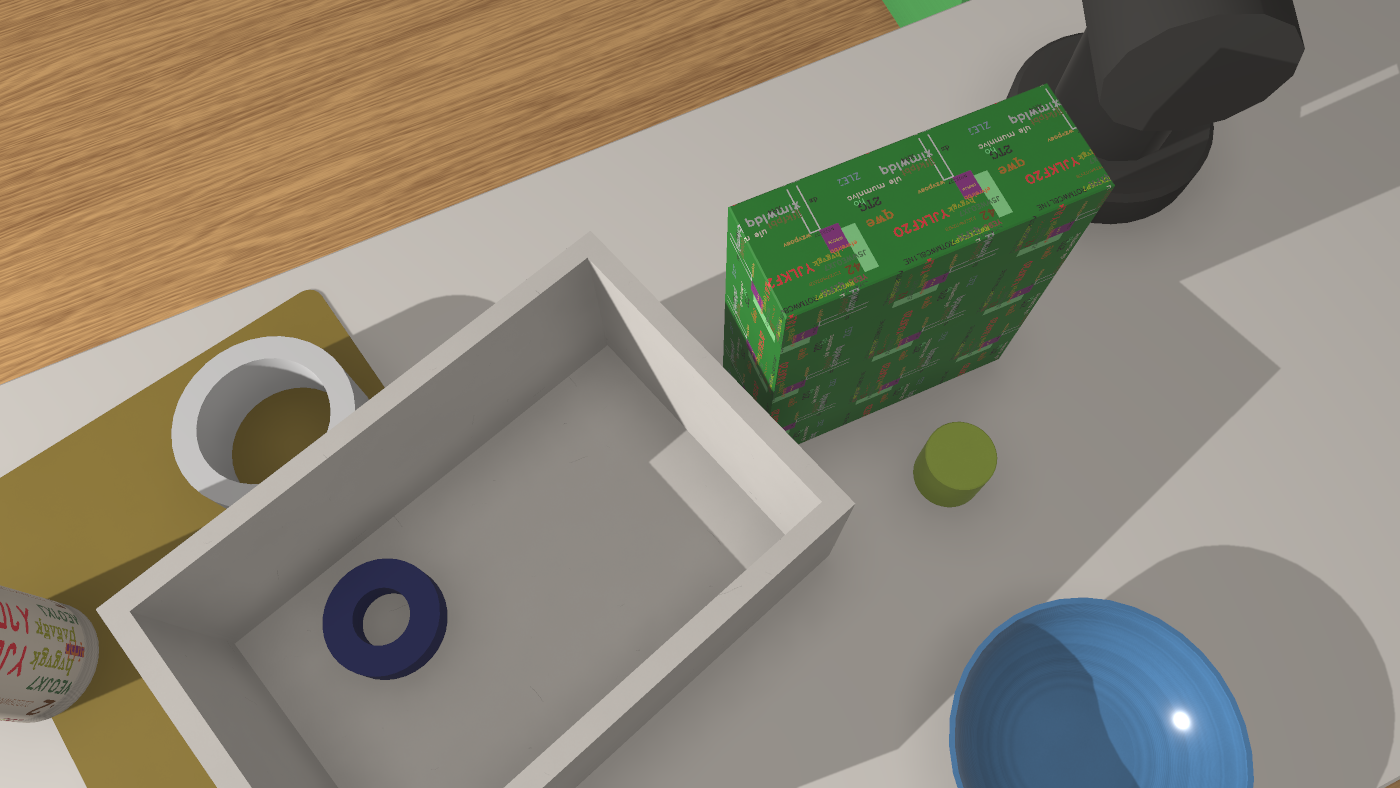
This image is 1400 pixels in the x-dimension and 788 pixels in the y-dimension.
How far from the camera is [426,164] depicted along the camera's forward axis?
1.743 metres

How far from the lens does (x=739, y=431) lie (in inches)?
21.53

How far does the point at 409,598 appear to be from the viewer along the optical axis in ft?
1.947

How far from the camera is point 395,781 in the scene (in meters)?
0.578

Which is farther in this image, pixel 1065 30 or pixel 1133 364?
pixel 1065 30

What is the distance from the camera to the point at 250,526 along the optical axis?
51.6cm

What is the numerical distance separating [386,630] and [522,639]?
7.8 cm

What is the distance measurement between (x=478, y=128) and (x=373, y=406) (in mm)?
1332

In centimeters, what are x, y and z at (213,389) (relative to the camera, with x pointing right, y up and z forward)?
(-28.1, 0.3, 61.3)

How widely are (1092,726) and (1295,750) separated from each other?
0.367 feet

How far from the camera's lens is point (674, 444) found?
64.4 cm

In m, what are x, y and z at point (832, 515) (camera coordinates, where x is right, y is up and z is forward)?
(0.063, -0.058, 0.508)

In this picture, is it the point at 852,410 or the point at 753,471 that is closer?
the point at 753,471

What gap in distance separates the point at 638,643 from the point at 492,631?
0.084 m

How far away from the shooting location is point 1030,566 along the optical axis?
620mm

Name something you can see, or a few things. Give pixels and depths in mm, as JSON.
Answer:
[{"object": "box", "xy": [903, 261], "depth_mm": 461}, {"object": "cylinder", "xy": [954, 464], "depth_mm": 601}]

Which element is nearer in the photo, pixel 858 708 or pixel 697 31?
pixel 858 708

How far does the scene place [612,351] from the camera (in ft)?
2.184
